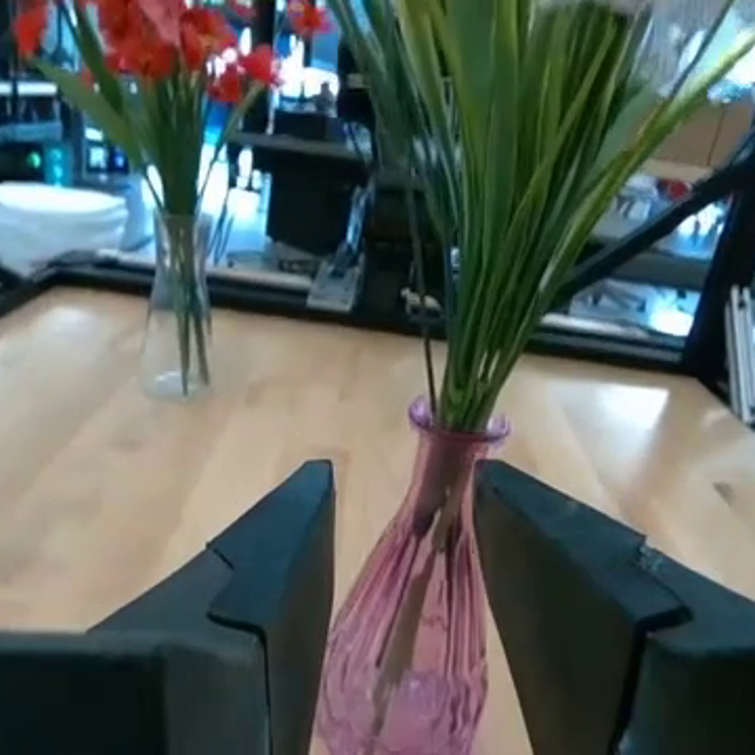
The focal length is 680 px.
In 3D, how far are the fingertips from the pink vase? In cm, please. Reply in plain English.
I'd put it at 16.4 cm.
